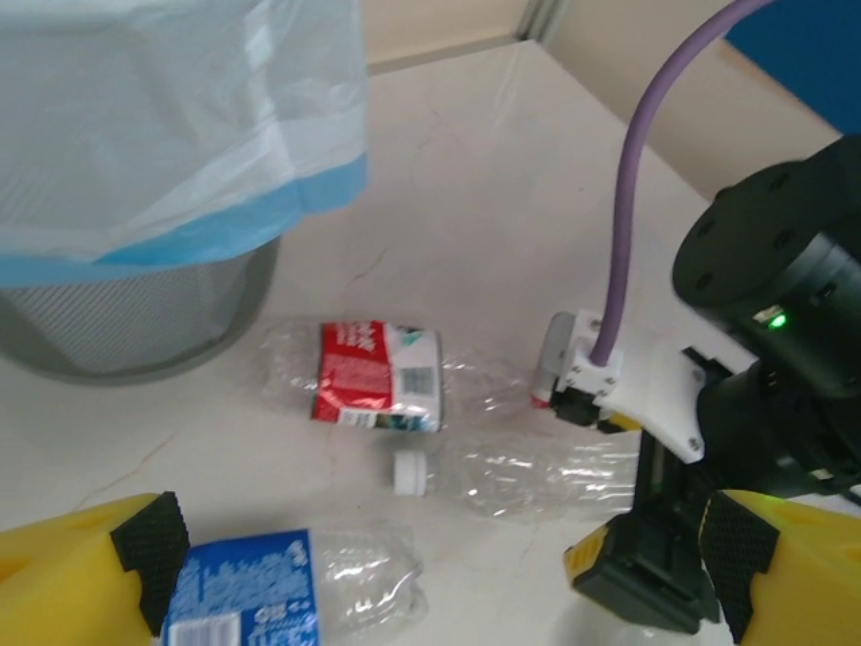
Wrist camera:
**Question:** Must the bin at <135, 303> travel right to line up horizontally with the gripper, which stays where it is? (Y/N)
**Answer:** Y

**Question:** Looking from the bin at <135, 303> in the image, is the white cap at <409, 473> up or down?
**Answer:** down

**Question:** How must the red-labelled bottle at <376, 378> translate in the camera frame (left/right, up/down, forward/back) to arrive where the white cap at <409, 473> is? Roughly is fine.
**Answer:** right by 2 centimetres, down by 6 centimetres and back by 2 centimetres

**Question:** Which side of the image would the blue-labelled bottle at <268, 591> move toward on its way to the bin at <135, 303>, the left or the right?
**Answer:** left

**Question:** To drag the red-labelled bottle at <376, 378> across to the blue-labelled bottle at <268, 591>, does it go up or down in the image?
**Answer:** down

